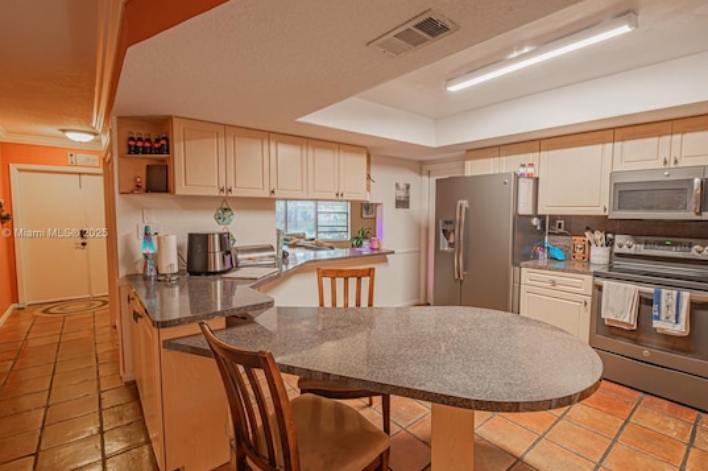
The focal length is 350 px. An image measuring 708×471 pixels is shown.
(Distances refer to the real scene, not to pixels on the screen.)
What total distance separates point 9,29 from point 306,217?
8.97ft

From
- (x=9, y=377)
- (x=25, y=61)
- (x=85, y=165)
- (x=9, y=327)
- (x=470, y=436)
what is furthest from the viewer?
(x=85, y=165)

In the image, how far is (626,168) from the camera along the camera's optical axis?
9.52 feet

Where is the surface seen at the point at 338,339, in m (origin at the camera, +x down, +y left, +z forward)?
(0.44, 0.07, 1.49)

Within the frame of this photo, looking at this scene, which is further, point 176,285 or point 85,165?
point 85,165

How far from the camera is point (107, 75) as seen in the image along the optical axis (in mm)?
2334

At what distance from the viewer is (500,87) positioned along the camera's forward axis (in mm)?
2940

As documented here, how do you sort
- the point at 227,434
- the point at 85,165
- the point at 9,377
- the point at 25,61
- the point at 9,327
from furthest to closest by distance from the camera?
1. the point at 85,165
2. the point at 9,327
3. the point at 9,377
4. the point at 25,61
5. the point at 227,434

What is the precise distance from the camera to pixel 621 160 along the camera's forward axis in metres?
2.92

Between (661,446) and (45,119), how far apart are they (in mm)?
5930

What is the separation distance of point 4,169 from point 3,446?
4.03 m

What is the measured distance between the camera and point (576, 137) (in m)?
3.18

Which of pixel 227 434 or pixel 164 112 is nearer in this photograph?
pixel 227 434

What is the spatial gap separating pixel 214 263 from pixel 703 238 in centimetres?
385

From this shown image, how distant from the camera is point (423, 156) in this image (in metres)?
4.60

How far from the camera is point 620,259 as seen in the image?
3.09 m

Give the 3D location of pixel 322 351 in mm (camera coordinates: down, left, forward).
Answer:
(449, 121, 1364)

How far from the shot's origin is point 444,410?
5.14 ft

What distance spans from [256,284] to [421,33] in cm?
182

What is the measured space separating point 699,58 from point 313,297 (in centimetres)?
355

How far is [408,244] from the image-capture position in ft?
16.0

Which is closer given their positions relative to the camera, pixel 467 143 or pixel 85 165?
pixel 467 143

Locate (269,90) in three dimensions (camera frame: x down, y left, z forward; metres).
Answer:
(-0.87, 0.51, 2.13)
